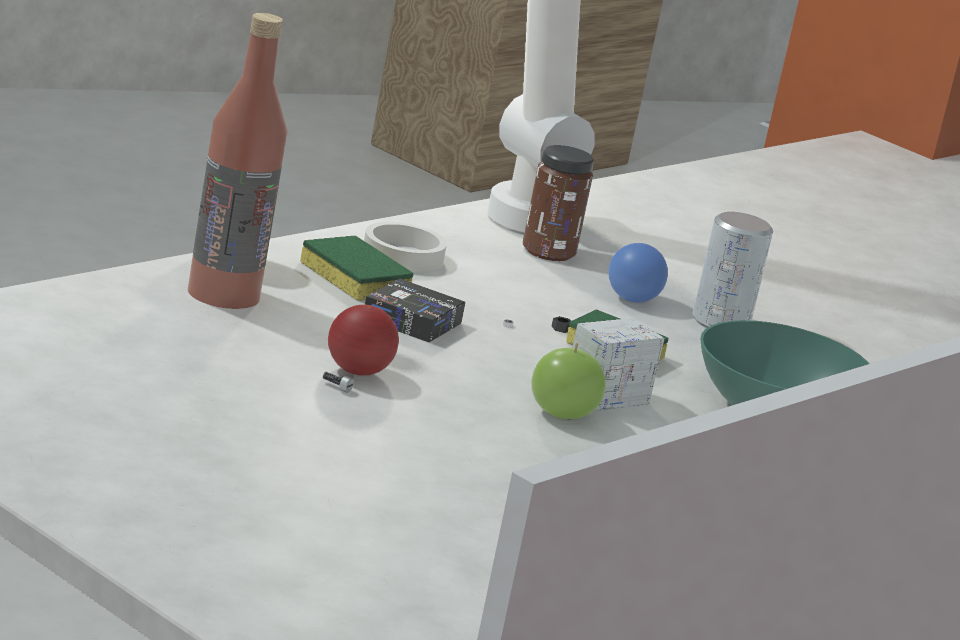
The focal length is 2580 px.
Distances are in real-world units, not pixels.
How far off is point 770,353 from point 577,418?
290 mm

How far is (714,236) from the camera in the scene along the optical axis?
282.4cm

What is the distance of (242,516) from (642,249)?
0.783 metres

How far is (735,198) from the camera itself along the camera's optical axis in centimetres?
330.4

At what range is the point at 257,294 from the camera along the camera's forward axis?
2.667 m

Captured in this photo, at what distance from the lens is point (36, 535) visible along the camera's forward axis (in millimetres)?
2134

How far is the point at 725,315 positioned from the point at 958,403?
0.693 metres

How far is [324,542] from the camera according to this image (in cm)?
220.4

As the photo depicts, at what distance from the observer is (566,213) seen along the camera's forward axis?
9.626ft

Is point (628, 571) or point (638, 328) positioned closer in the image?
point (628, 571)

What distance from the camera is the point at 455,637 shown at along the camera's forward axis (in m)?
2.092

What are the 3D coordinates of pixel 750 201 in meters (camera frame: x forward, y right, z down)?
(3.303, 0.347, -0.152)

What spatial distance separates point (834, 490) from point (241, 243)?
31.58 inches

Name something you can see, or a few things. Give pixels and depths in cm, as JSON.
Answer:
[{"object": "jar", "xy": [558, 203], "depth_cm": 292.9}, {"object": "ball", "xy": [638, 272], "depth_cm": 284.4}]

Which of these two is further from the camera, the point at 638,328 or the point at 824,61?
the point at 824,61

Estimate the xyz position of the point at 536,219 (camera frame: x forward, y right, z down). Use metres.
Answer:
(2.946, 0.065, -0.115)

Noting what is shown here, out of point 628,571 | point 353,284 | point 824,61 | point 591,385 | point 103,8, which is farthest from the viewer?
point 103,8

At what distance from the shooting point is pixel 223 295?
2643mm
